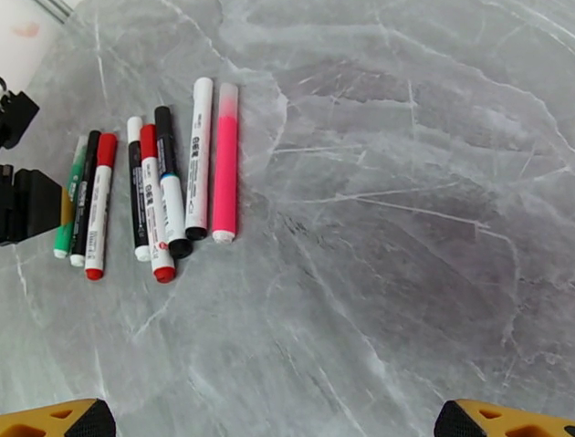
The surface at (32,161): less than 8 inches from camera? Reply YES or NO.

NO

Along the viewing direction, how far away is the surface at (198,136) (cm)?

From the lens, the surface at (198,136) is about 28.9 centimetres away.

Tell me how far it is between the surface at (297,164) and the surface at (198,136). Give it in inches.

The distance separating the surface at (297,164) and the surface at (198,136) is roughly 3.3 inches.

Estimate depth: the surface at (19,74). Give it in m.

Along the camera's viewing axis, the surface at (19,74) is 0.573 metres out.

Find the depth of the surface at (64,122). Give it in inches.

In this image, the depth of the surface at (64,122) is roughly 16.7 inches.

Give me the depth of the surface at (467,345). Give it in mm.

The camera is separated from the surface at (467,345) by 184 millimetres.

